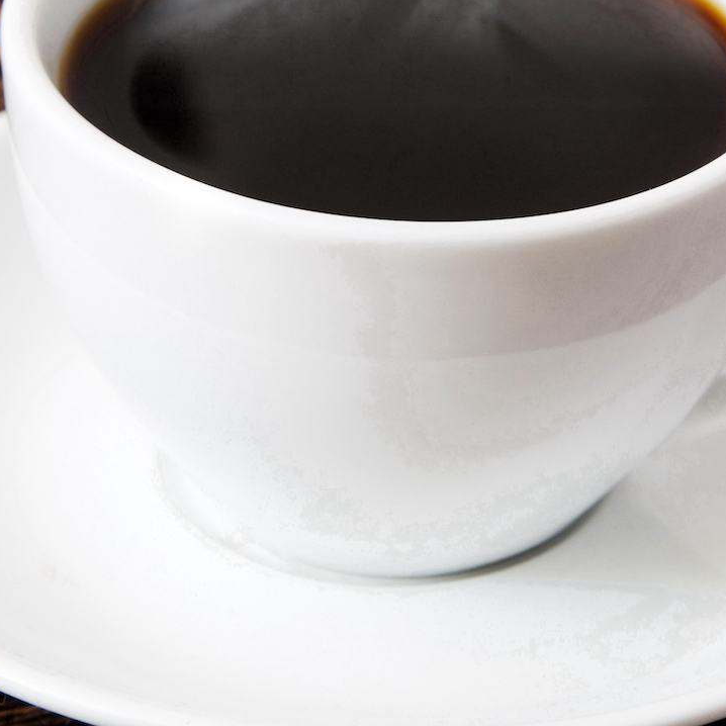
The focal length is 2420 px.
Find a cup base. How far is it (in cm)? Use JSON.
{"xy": [273, 558], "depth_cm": 28.7}
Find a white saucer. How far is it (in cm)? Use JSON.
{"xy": [300, 661], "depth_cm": 26.9}
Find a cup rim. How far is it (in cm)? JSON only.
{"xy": [372, 229], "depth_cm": 24.5}
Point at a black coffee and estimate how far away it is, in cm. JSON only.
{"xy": [411, 72], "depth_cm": 29.4}
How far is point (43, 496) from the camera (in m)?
0.291
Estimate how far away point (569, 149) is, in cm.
28.1
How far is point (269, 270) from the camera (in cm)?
24.9
